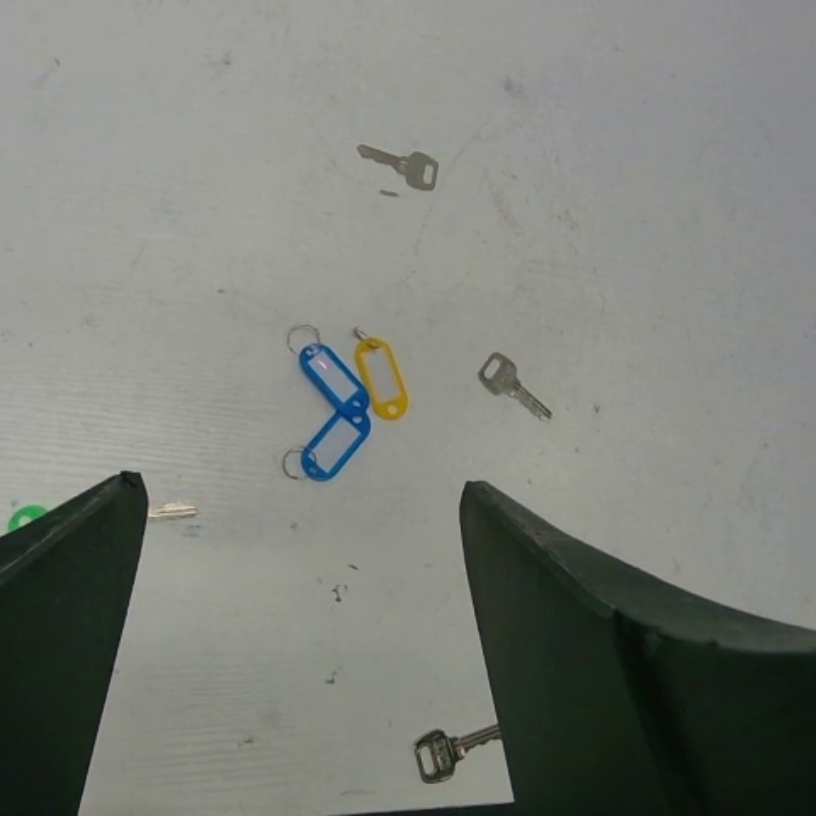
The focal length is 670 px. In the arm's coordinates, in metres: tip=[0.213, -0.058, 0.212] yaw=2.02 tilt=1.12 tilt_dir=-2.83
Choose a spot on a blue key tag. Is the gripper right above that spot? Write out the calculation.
Blue key tag: at (337, 441)
Spot straight below the gripper: (209, 532)
Error right in the image ≈ 0.068 m
Error up in the image ≈ 0.051 m
Image right, in the arm's axes = (cos(yaw), sin(yaw)) = (cos(2.02), sin(2.02)) = (-0.434, 0.901)
Image up, in the arm's axes = (-sin(yaw), cos(yaw)) = (-0.901, -0.434)
Move = error right * image right + error up * image up = 0.068 * (-0.434, 0.901) + 0.051 * (-0.901, -0.434) = (-0.075, 0.039) m
Target = tip + move = (0.213, -0.058) + (-0.075, 0.039) = (0.138, -0.019) m
Distance to move = sqrt((-0.075)^2 + 0.039^2) = 0.085 m
Lined up (within 0.02 m)? 0.085 >= 0.02, so no
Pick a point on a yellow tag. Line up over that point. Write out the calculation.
Yellow tag: at (376, 361)
Spot straight below the gripper: (209, 532)
Error right in the image ≈ 0.091 m
Error up in the image ≈ 0.098 m
Image right, in the arm's axes = (cos(yaw), sin(yaw)) = (cos(2.02), sin(2.02)) = (-0.434, 0.901)
Image up, in the arm's axes = (-sin(yaw), cos(yaw)) = (-0.901, -0.434)
Move = error right * image right + error up * image up = 0.091 * (-0.434, 0.901) + 0.098 * (-0.901, -0.434) = (-0.128, 0.039) m
Target = tip + move = (0.213, -0.058) + (-0.128, 0.039) = (0.085, -0.019) m
Distance to move = sqrt((-0.128)^2 + 0.039^2) = 0.134 m
Lined up before moving (within 0.02 m)? 0.134 >= 0.02, so no
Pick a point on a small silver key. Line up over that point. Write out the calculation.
Small silver key: at (439, 752)
Spot straight below the gripper: (209, 532)
Error right in the image ≈ 0.125 m
Error up in the image ≈ -0.111 m
Image right, in the arm's axes = (cos(yaw), sin(yaw)) = (cos(2.02), sin(2.02)) = (-0.434, 0.901)
Image up, in the arm's axes = (-sin(yaw), cos(yaw)) = (-0.901, -0.434)
Move = error right * image right + error up * image up = 0.125 * (-0.434, 0.901) + (-0.111) * (-0.901, -0.434) = (0.046, 0.161) m
Target = tip + move = (0.213, -0.058) + (0.046, 0.161) = (0.259, 0.103) m
Distance to move = sqrt(0.046^2 + 0.161^2) = 0.167 m
Lined up before moving (within 0.02 m)? 0.167 >= 0.02, so no
